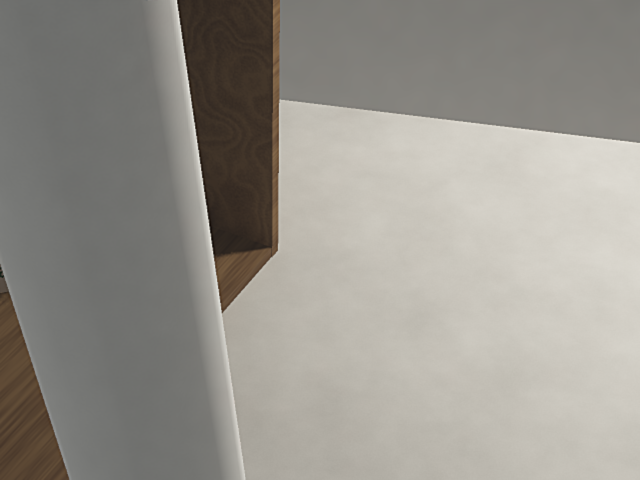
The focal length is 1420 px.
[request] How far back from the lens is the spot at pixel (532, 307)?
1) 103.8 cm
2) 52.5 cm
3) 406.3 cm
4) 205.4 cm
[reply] 1
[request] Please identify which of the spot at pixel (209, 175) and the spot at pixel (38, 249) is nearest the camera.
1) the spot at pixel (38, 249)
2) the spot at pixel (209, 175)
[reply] 1
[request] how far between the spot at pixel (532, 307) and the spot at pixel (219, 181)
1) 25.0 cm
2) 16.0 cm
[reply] 1
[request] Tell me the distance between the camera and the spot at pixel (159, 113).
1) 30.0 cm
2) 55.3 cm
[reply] 1
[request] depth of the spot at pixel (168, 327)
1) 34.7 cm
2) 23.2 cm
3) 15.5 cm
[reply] 1
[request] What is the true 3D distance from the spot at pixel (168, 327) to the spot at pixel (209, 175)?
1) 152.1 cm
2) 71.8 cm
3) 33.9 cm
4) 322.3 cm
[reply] 2
